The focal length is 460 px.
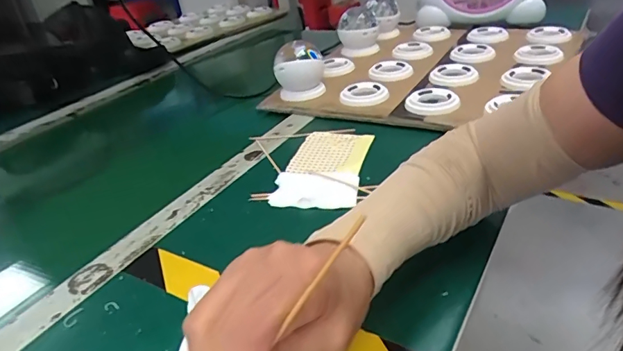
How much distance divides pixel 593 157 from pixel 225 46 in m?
1.12

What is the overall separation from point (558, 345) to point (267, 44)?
1183 mm

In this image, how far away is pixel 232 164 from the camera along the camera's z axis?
585 millimetres

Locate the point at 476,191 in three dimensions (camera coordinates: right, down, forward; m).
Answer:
(0.132, 0.013, 0.364)

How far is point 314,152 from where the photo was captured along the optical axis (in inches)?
23.38

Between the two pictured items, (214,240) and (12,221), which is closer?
(214,240)

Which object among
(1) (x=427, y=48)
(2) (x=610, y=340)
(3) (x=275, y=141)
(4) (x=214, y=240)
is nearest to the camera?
(4) (x=214, y=240)

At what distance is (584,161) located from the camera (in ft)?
1.04

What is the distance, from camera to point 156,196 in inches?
39.81

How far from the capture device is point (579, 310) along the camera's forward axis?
3.895ft

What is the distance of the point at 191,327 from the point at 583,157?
0.28m

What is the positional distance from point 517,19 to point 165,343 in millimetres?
962

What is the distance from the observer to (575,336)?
3.820 ft

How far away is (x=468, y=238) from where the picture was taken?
1.279ft

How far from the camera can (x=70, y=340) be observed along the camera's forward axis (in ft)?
1.21

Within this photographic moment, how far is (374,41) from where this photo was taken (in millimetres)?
939

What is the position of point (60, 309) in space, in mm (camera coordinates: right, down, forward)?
(-220, 117, 399)

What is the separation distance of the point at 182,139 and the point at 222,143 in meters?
0.09

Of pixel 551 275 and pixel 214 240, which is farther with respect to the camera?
pixel 551 275

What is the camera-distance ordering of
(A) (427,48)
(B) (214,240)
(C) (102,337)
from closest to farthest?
(C) (102,337), (B) (214,240), (A) (427,48)

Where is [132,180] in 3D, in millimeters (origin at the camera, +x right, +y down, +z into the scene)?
(-367, 11, 933)

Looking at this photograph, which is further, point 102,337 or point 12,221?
point 12,221

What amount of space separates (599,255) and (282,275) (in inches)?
50.26
